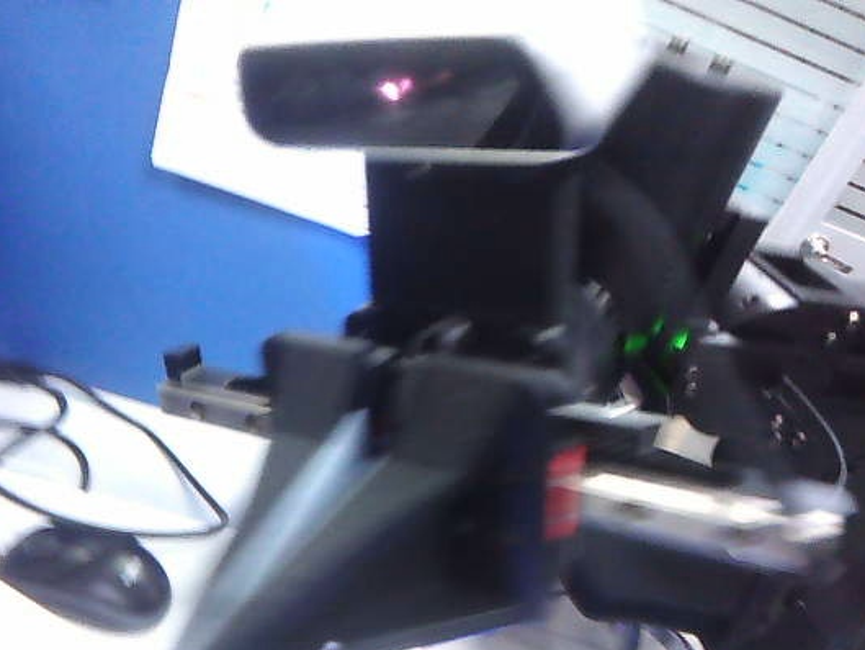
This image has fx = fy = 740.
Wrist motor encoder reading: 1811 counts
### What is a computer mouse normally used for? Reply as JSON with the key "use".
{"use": "moving the pointer and clicking on a computer screen"}

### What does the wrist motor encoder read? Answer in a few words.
1811 counts

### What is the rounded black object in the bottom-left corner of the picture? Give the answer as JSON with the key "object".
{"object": "computer mouse"}

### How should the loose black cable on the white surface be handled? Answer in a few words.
Lift gently; don't yank or snag it.

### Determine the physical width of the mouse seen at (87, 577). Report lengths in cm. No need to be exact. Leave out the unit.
6

